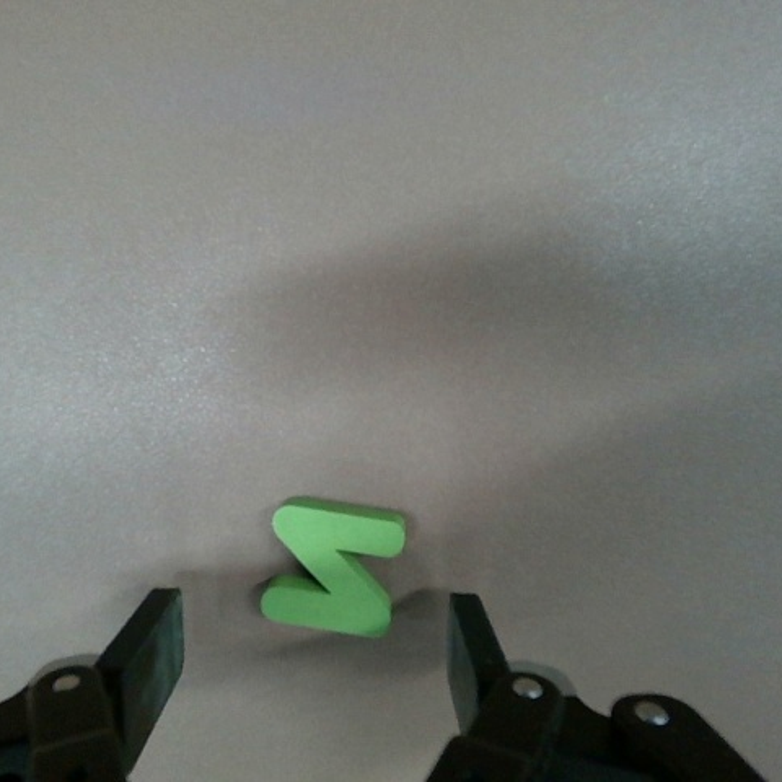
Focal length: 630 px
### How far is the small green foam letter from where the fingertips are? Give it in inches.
0.8

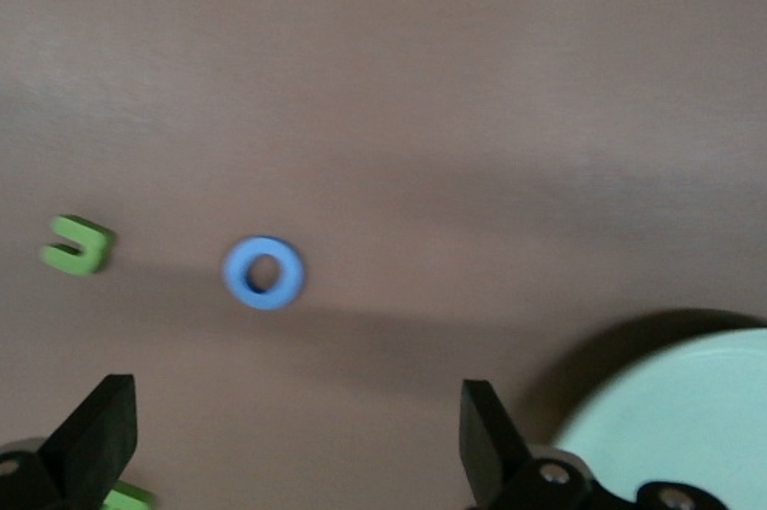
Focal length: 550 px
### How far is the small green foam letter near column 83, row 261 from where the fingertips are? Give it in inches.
5.3

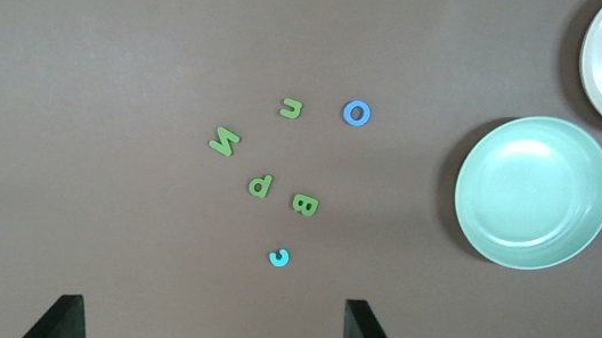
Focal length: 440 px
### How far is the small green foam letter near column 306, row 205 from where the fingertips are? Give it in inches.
16.9

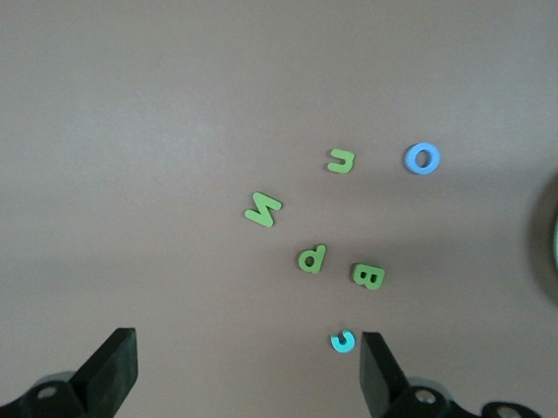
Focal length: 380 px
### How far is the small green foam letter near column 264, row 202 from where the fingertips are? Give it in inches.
9.8

